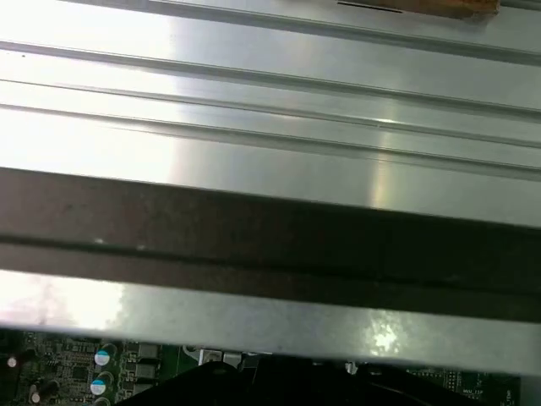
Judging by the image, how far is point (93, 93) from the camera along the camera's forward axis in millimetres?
211

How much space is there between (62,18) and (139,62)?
0.054 metres

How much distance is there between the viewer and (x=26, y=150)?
0.667 feet

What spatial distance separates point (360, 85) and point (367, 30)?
3.9 cm

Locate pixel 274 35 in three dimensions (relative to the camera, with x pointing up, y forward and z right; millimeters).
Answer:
(113, 220, 3)

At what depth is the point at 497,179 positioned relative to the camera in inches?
8.83

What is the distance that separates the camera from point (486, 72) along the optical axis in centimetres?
22.5

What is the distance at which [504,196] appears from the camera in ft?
0.732

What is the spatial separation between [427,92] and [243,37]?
0.420 ft

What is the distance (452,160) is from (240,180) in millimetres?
144

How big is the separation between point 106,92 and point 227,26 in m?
0.089

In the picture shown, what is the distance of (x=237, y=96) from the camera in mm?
219

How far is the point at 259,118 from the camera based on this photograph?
0.220m

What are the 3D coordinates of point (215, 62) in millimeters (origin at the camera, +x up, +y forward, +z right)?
(95, 218, -36)

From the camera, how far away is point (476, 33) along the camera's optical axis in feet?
0.738

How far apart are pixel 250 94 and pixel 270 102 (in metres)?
0.014

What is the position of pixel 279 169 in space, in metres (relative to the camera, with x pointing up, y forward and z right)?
(0.025, 0.220, 0.006)

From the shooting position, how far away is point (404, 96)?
22.5cm
